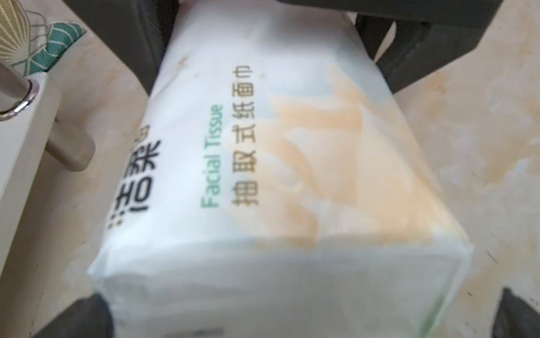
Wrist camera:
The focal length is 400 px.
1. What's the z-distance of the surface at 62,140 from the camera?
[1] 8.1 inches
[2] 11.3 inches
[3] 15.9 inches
[2] 11.3 inches
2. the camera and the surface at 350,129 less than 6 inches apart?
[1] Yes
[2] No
[1] Yes
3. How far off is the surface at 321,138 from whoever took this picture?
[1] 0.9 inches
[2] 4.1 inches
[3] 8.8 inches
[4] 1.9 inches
[2] 4.1 inches
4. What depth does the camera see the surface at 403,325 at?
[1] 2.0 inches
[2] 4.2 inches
[2] 4.2 inches
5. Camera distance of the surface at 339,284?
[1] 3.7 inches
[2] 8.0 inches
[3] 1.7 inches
[1] 3.7 inches
